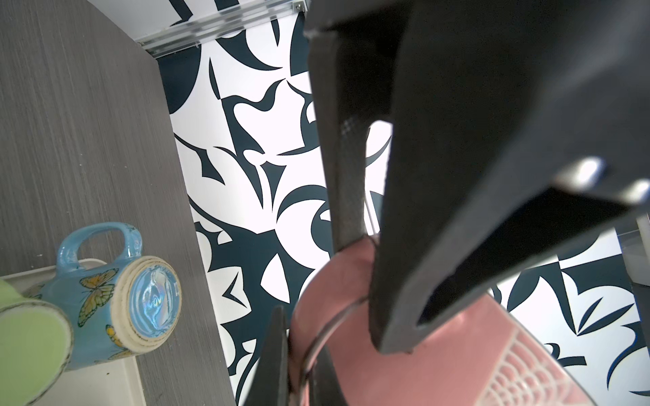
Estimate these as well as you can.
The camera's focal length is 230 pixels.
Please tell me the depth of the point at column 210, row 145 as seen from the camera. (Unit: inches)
22.6 inches
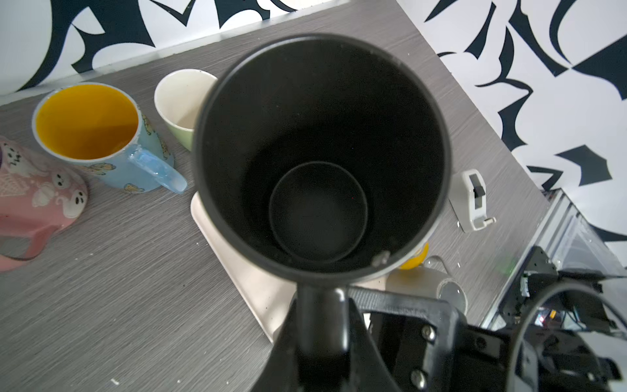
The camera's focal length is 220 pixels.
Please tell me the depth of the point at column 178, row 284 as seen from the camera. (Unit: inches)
11.8 inches
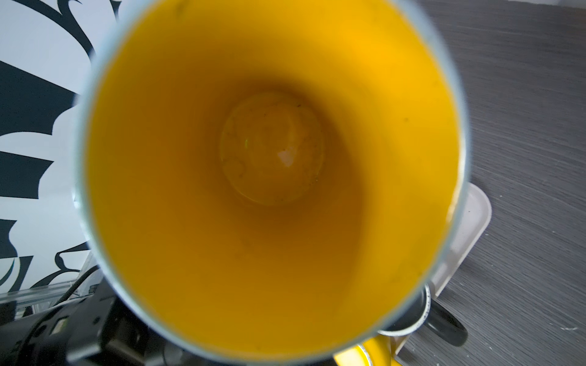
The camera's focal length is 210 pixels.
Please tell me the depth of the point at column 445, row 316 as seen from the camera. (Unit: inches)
7.9 inches
